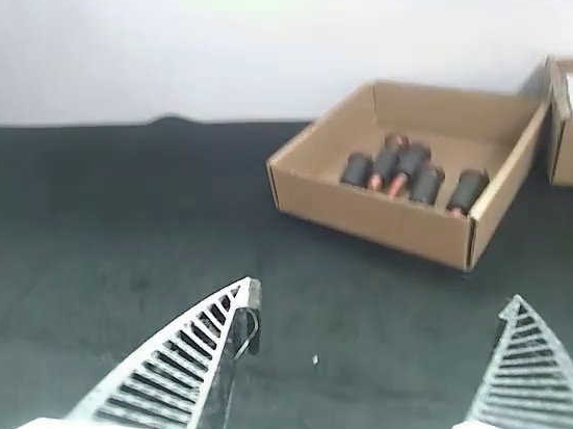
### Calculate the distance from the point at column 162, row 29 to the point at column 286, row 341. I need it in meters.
Estimated: 0.351 m.

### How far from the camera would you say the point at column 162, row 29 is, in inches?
It's roughly 18.7 in from the lens.

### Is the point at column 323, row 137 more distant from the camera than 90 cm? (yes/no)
no

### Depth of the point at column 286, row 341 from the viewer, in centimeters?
Roughly 27.0 cm.

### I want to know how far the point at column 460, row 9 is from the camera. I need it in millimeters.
It's 401 mm away.

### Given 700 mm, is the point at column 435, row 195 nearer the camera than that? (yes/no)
yes

